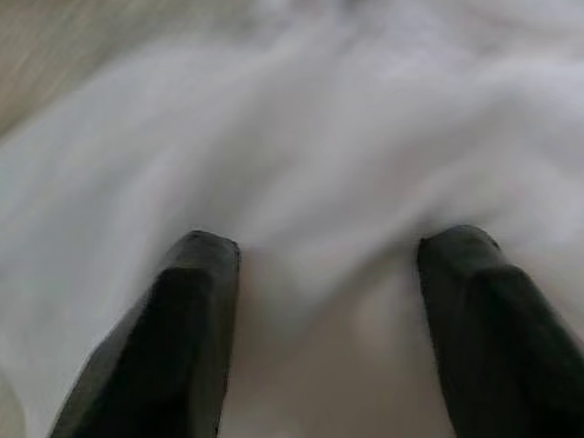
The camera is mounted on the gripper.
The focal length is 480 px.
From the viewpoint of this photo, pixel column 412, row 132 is 108 millimetres away.
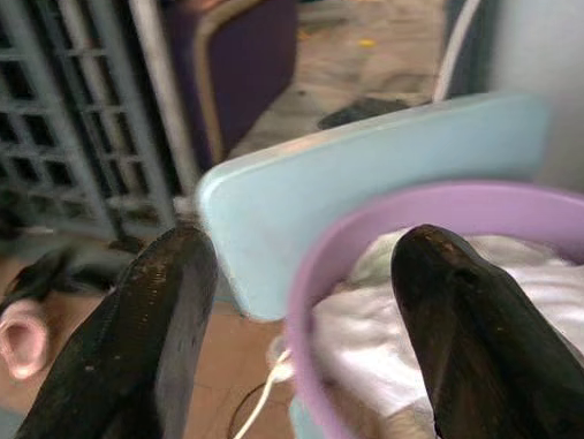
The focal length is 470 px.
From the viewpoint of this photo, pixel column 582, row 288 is 344 millimetres away.
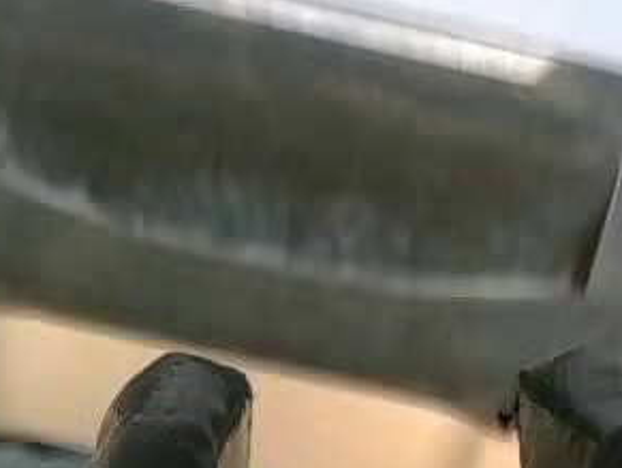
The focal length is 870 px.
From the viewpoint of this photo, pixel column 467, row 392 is 409 millimetres away.
